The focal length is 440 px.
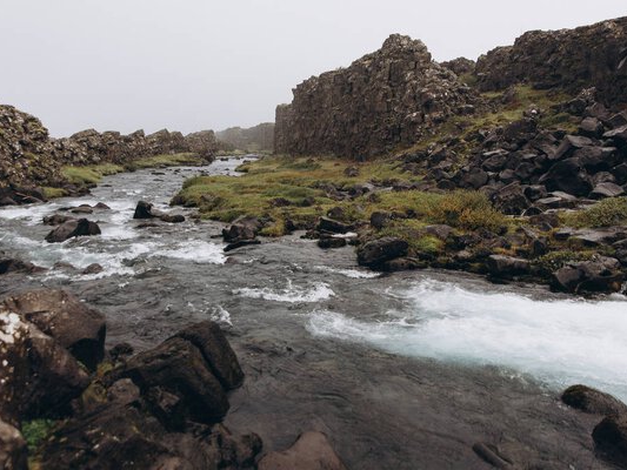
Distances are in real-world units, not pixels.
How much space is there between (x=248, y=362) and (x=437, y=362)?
6546mm

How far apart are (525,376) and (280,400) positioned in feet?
26.1

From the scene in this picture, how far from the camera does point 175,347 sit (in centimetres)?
1276

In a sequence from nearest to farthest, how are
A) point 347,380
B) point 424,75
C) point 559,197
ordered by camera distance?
point 347,380 → point 559,197 → point 424,75

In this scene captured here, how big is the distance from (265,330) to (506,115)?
56910 mm

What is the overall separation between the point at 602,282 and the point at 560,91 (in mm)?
52953

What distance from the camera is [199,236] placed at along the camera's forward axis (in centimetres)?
3558

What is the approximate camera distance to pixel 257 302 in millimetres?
21306

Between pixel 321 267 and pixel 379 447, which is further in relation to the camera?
pixel 321 267

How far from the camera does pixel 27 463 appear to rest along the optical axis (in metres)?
8.45

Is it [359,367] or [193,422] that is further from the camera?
[359,367]

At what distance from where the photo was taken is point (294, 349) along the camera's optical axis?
642 inches

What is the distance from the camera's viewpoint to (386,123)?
75.6 meters

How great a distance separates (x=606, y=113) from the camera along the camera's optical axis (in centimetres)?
4650

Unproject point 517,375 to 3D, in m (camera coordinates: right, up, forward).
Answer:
(6.68, -4.61, 14.32)

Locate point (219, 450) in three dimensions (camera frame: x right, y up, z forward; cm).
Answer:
(-222, -510, 1055)

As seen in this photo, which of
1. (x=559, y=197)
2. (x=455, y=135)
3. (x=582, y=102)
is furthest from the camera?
(x=455, y=135)

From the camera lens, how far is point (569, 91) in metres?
61.8

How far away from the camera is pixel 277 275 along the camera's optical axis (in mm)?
25553

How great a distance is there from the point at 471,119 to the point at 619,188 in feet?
121

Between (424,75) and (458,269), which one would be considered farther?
(424,75)

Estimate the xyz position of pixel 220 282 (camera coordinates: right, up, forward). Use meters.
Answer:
(-5.01, -2.58, 24.15)

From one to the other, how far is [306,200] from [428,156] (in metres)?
21.6
